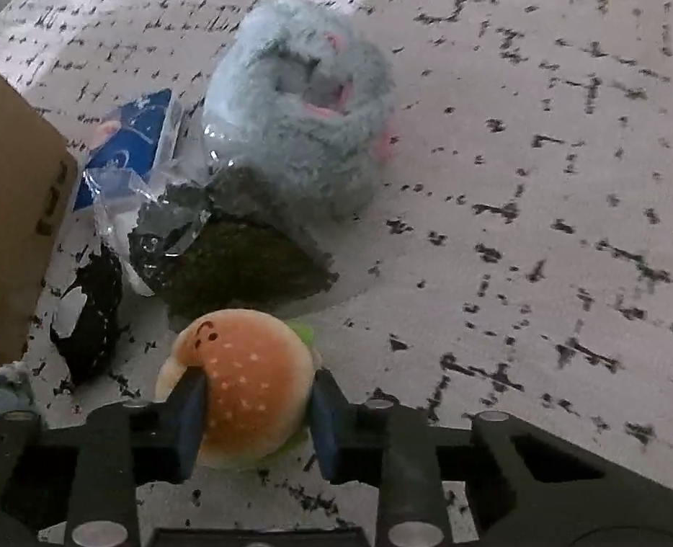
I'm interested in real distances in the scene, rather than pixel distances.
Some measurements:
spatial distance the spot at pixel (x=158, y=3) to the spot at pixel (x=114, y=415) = 35.4 centimeters
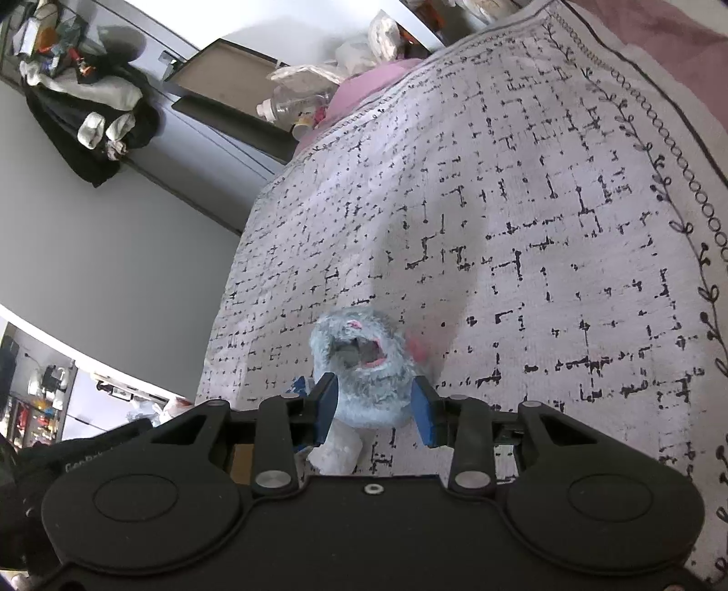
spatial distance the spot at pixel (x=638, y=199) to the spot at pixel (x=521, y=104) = 17.4 centimeters
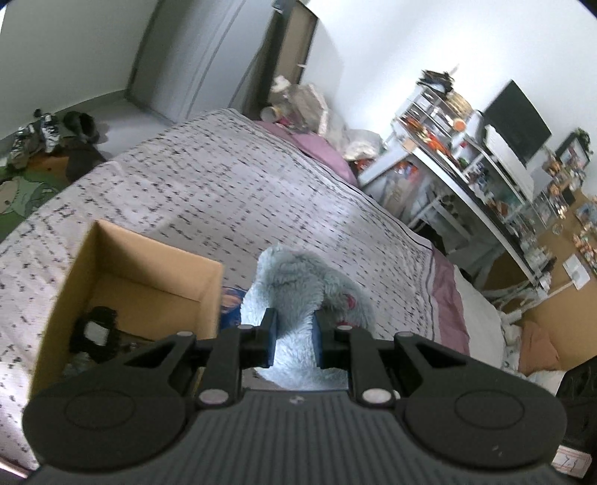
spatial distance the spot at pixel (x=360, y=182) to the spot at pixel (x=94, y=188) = 86.4 centimeters
